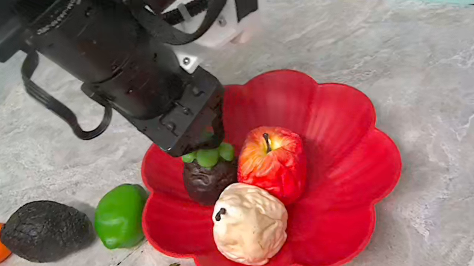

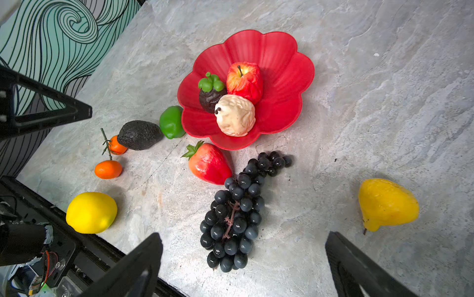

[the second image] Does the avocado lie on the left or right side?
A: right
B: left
B
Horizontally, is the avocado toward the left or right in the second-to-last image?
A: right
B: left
B
